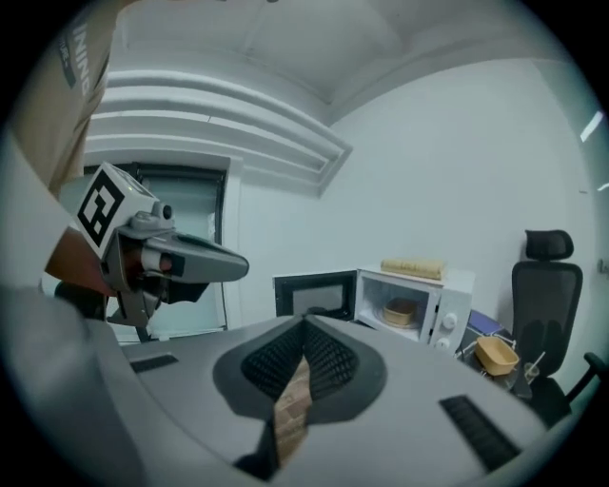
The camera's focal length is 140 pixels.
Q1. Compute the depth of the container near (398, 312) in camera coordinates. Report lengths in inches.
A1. 20.0

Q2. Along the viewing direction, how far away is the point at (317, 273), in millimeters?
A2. 534

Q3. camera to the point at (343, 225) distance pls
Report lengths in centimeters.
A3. 140.9

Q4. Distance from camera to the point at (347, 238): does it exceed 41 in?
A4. yep

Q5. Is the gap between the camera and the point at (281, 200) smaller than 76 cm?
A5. nope

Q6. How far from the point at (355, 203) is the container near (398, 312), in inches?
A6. 40.7

